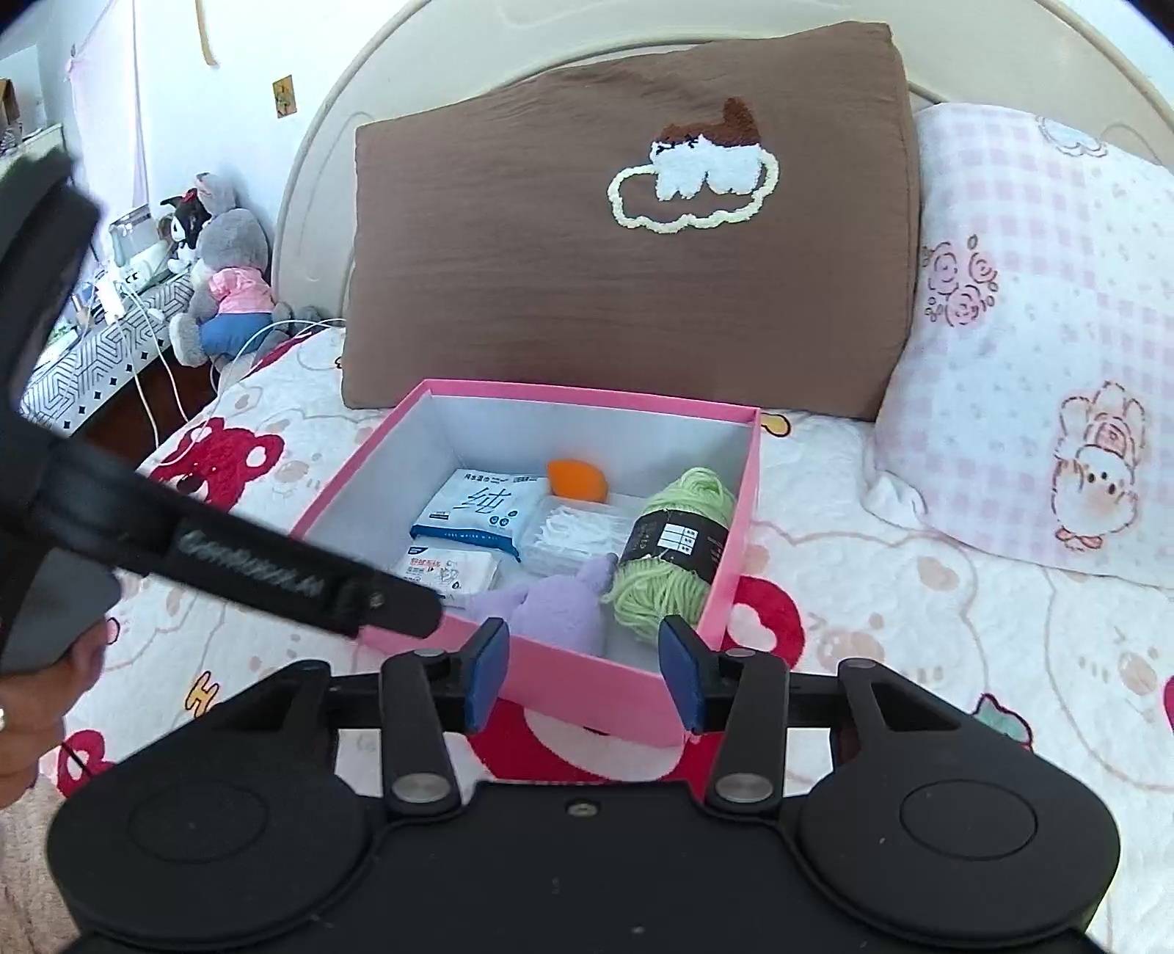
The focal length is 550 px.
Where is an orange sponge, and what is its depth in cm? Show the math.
Location: (572, 478)
Edge pixels: (548, 476), (607, 484)
Span in pixels = √((607 − 548)² + (484 − 476)²) = 60 px
Real span ≈ 4.8 cm
Depth = focal length × real span / span in pixels = 550 × 4.8 / 60 = 44.0 cm
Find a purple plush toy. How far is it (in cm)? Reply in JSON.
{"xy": [556, 610], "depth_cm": 34.9}
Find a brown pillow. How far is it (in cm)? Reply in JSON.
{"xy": [499, 263], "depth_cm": 49.3}
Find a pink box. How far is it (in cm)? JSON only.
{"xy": [507, 428], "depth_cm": 45.8}
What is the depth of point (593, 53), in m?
0.439
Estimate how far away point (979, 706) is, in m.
0.276
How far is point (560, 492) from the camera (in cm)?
44.3
